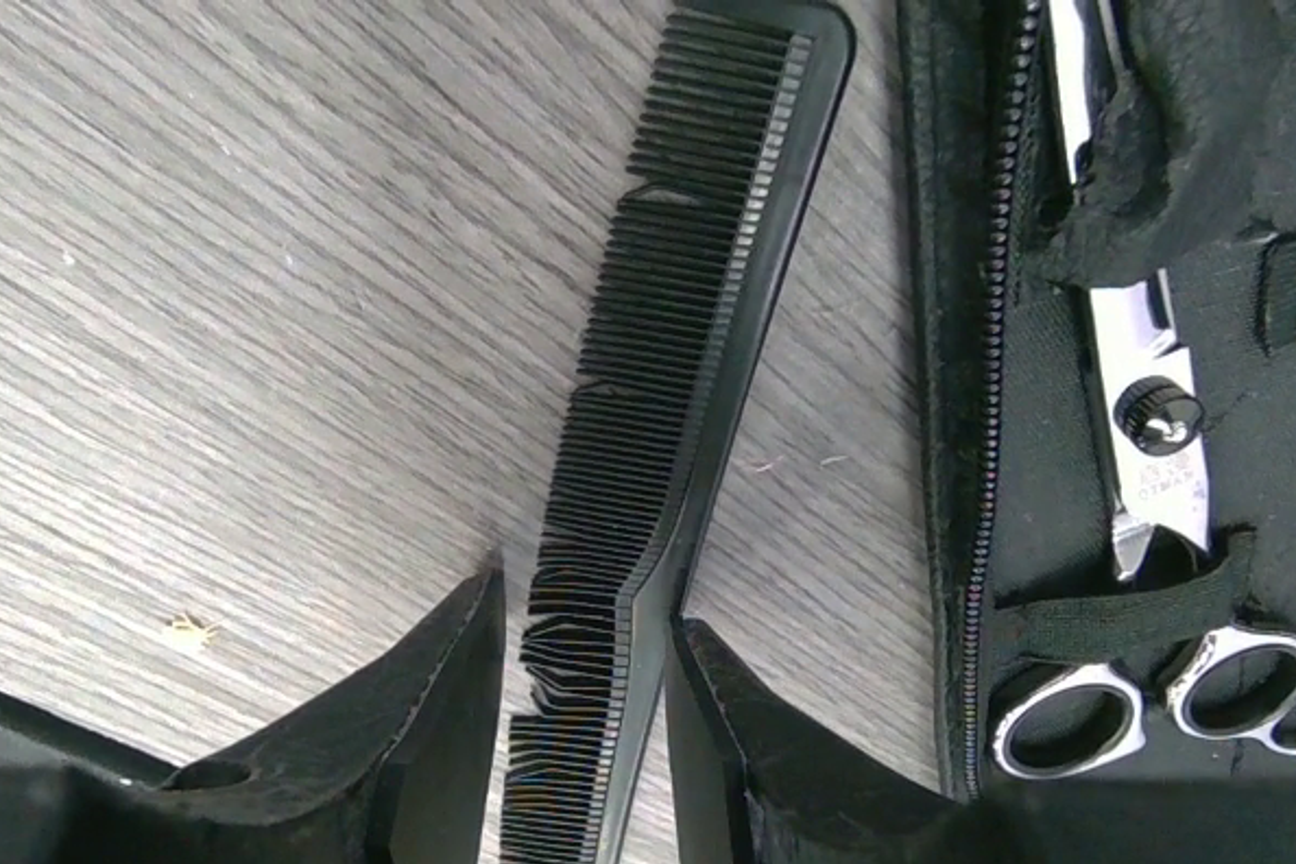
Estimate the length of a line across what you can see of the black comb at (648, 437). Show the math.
Physical size ≈ 2.3 cm
Edge pixels: (567, 414), (724, 459)
Size in the image = sqrt((724 - 567)^2 + (459 - 414)^2) = 163 px
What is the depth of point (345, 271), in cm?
11.7
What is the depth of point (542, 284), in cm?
11.9
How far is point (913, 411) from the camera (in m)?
0.133
